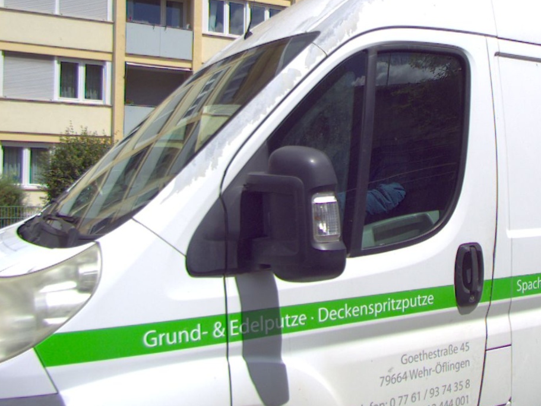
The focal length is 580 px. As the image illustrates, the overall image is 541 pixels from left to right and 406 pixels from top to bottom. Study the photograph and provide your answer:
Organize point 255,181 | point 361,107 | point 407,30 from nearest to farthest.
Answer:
point 407,30
point 255,181
point 361,107

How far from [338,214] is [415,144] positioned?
388 millimetres

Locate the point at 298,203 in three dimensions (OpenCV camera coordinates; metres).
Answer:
(0.12, 0.00, 2.39)

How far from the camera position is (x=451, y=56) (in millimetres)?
2320

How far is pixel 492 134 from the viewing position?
2.74 metres

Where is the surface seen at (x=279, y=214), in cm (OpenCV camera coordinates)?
(5, 5, 239)

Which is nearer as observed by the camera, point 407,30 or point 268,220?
point 268,220

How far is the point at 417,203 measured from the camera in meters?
2.06

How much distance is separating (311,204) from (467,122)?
68 cm

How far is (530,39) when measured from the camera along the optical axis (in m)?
2.33

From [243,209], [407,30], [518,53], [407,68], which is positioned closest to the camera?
[518,53]

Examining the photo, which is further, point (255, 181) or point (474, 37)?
point (255, 181)

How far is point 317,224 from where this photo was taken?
7.11 ft

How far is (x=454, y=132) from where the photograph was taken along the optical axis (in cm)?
215

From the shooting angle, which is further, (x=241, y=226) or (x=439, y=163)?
(x=241, y=226)

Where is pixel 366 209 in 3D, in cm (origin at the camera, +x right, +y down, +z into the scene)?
(34, 2, 200)

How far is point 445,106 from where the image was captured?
2152 mm

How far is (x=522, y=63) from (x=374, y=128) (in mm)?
1542

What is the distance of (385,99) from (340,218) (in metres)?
2.05

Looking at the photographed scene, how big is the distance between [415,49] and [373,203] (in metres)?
1.01

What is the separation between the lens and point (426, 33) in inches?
108

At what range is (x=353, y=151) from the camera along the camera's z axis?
4.00m

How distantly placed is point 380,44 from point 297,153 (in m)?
1.01
